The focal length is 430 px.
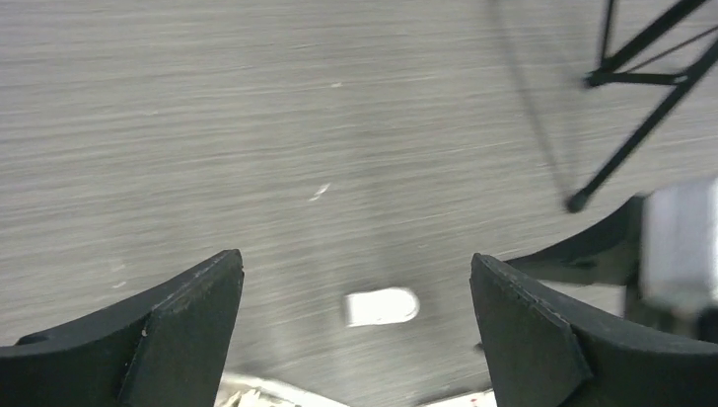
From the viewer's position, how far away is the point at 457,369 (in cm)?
39.0

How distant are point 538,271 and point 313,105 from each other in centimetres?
28.5

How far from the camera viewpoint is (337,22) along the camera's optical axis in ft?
1.594

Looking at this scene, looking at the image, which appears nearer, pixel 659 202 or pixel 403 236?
pixel 659 202

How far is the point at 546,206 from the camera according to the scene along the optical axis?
46.8cm

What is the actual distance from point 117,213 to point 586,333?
1.273ft

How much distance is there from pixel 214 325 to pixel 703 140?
66.6cm

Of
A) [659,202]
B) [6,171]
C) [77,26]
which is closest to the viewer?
[659,202]

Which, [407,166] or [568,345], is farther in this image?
[407,166]

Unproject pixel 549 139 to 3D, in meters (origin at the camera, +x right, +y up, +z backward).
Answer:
(0.224, 0.075, -0.498)

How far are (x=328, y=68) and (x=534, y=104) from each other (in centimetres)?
24.9

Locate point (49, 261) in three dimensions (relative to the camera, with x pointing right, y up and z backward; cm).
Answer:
(-25.4, -4.7, -34.7)

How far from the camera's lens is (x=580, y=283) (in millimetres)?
252

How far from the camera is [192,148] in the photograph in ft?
1.323

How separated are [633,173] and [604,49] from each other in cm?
15.2

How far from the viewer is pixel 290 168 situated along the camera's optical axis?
1.371 ft

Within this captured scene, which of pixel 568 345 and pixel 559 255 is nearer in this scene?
pixel 568 345

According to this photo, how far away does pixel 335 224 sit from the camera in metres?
0.410

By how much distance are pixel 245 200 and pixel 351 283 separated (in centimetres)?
12.6

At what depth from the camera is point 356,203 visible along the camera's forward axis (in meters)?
0.421

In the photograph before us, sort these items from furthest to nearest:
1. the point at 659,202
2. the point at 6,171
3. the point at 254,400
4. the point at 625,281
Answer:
1. the point at 6,171
2. the point at 254,400
3. the point at 625,281
4. the point at 659,202

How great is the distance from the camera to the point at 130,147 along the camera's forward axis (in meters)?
0.391

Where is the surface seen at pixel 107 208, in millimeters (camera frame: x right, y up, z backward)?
(-219, -5, -370)
